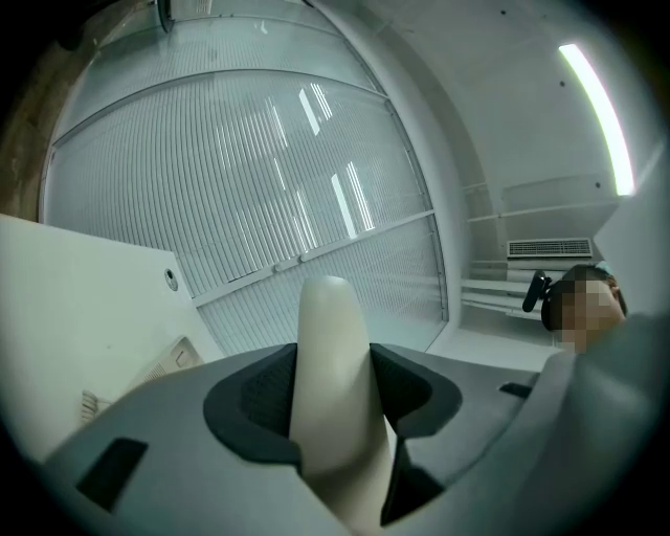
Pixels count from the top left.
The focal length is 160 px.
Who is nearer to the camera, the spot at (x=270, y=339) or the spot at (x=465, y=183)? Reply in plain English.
That would be the spot at (x=270, y=339).
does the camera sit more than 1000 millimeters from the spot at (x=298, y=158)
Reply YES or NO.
NO
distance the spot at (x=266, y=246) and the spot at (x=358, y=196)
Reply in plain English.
Close to 541 millimeters.
